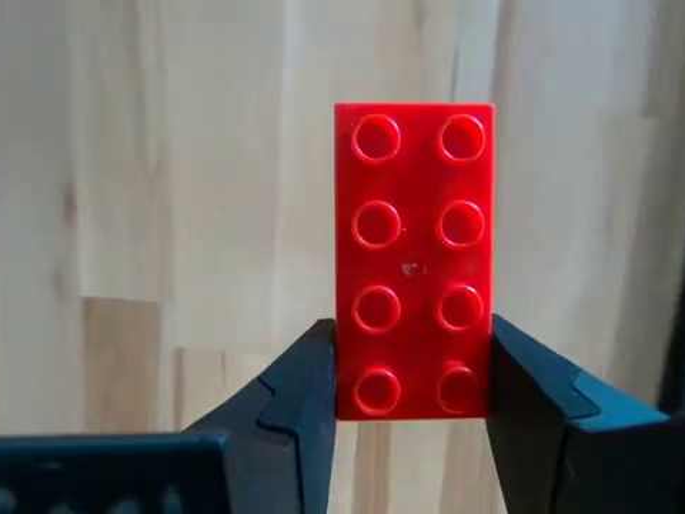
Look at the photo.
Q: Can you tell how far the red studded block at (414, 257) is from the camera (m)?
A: roughly 0.088 meters
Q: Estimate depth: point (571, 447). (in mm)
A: roughly 59 millimeters
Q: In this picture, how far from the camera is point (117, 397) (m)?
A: roughly 0.231 meters
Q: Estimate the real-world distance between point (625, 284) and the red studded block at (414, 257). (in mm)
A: roughly 169 millimeters
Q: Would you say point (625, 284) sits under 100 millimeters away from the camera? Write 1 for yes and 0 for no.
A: 0
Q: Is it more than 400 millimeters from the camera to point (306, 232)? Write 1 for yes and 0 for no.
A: 0
